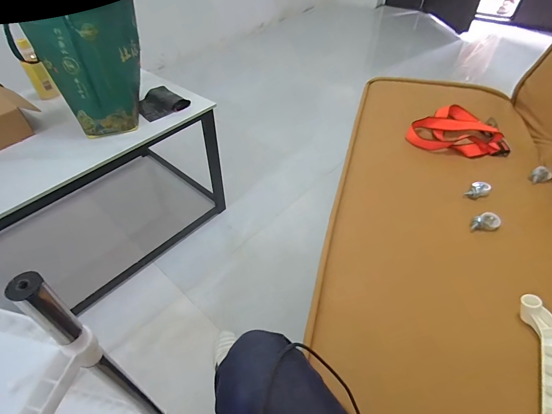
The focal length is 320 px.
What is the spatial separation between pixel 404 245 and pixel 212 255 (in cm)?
65.3

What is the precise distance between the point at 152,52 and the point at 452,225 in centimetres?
221.5

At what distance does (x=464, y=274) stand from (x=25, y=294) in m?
0.758

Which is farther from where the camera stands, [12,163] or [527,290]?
[12,163]

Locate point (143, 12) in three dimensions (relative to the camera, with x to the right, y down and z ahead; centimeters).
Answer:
(-91.8, -134.7, 211.4)

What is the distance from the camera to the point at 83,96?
2.407ft

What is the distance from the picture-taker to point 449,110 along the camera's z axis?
102.0 cm

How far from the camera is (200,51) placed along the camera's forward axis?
8.000 ft

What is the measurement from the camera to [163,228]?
4.952ft

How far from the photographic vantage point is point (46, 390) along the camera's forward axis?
0.233 metres

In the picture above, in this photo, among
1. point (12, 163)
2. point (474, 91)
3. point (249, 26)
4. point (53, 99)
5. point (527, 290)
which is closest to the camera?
point (527, 290)

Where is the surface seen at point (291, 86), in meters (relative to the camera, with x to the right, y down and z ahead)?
(0.116, -1.002, 2.664)

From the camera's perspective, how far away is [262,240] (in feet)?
3.574

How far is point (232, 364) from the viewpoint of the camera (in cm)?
40.6

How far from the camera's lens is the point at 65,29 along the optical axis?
0.649 m

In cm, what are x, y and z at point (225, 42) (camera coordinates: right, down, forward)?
(-41.0, -132.1, 252.6)

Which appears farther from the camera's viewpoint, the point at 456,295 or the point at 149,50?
the point at 149,50

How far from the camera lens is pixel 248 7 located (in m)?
2.520

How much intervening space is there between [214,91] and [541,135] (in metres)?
2.113

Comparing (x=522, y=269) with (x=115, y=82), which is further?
(x=115, y=82)

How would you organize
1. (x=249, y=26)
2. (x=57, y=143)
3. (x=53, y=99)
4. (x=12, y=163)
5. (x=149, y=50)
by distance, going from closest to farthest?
(x=12, y=163) → (x=57, y=143) → (x=53, y=99) → (x=149, y=50) → (x=249, y=26)

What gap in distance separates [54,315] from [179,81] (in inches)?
95.19

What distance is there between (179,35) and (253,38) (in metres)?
0.611
